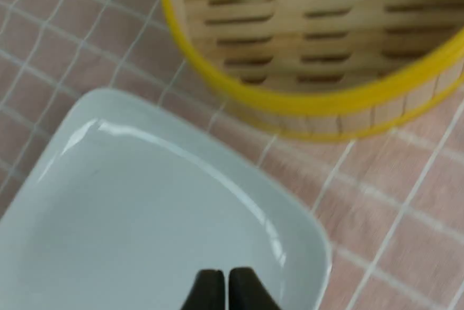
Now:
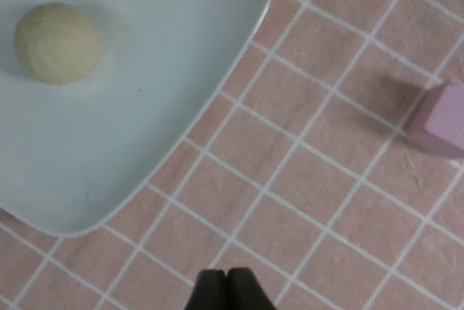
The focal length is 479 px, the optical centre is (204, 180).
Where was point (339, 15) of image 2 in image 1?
[409, 284]
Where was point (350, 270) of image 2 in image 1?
out of view
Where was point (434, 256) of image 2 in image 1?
out of view
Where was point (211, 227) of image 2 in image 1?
out of view
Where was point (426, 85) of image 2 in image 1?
out of view
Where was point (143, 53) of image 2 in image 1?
out of view
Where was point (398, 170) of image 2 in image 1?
out of view
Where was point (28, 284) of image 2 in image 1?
out of view
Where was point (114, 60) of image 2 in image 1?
out of view
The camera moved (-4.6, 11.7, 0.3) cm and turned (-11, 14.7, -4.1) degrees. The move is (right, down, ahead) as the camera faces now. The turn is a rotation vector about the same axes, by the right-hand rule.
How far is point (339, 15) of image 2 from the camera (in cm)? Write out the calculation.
In image 1: (409, 284)
Lens distortion: small
Without the rotation = (409, 284) rotated by (11, -14.7, 4.1) degrees = (268, 195)
Disparity in y = 195 - 15 = 180 px
Pixels from centre = 195 - 180 = 15 px
Depth = (focal length * move down - pixels from centre * move ahead) / disparity = (479 * 11.7 - 15 * 0.3) / 180 = (5604.3 - 4.5) / 180 = 5599.8 / 180 = 31.1 cm
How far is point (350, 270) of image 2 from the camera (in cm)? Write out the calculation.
In image 1: out of view, so can't triangulate
Estimated depth: about 31.1 cm
